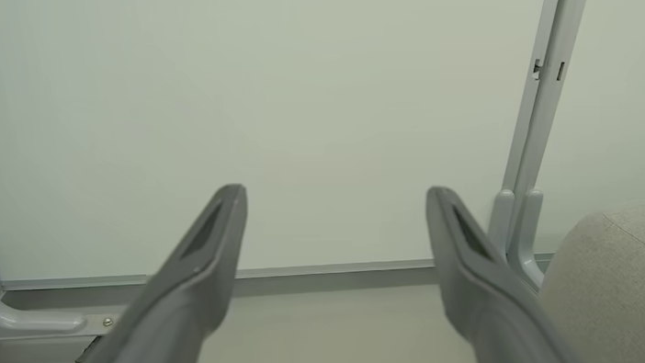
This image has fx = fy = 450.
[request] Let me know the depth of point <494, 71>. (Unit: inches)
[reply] I'd estimate 30.6 inches.
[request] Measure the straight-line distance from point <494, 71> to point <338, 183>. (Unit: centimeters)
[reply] It's about 33.3 centimeters.
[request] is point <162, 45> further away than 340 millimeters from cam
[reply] Yes
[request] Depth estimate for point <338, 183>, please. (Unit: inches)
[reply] It's about 31.7 inches away.
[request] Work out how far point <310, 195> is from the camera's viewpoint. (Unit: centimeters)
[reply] It's about 80.3 centimeters away.
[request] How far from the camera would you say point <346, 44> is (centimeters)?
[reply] Its depth is about 70.9 centimeters.
